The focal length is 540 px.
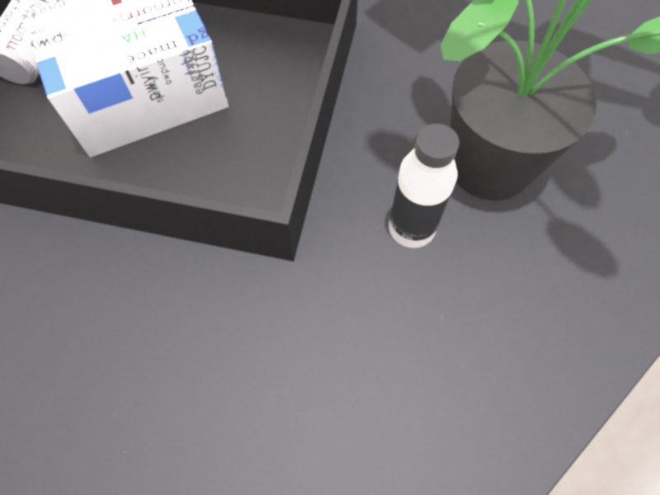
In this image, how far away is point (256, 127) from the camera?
1.825 ft

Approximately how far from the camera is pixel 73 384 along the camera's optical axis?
1.480 feet

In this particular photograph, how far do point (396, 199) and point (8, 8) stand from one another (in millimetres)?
447

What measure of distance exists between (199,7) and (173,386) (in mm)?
430

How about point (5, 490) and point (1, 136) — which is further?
point (1, 136)

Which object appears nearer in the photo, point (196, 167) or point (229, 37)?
point (196, 167)

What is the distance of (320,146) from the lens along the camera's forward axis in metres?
0.523

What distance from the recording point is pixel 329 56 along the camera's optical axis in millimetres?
501

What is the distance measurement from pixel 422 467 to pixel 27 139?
0.487 meters

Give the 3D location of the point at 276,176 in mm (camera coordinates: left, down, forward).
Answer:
(52, -70, 532)

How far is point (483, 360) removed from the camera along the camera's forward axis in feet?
1.505

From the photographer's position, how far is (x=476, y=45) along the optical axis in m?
0.396

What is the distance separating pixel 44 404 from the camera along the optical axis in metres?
0.444

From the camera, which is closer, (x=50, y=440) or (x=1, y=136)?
(x=50, y=440)

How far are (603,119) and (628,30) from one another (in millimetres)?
136

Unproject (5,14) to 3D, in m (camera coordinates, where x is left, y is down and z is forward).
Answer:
(0.330, -0.237, 0.553)

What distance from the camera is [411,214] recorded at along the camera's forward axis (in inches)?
17.70
